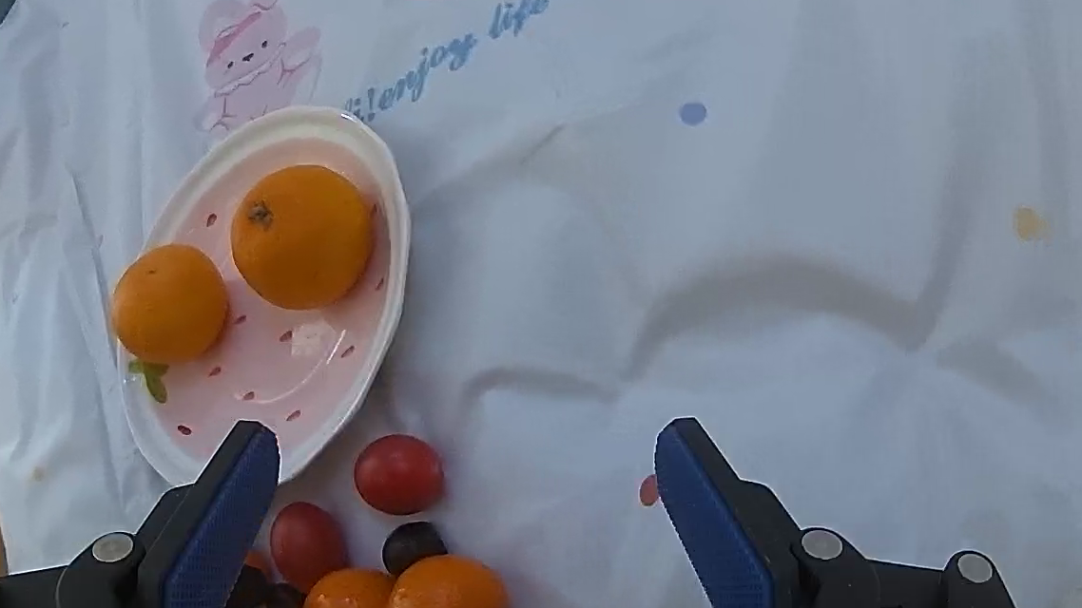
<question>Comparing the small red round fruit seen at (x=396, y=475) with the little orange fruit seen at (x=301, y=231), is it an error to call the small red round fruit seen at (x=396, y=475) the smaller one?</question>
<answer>No.</answer>
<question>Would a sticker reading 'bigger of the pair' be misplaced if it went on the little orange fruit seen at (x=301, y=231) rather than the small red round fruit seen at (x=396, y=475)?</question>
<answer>No.</answer>
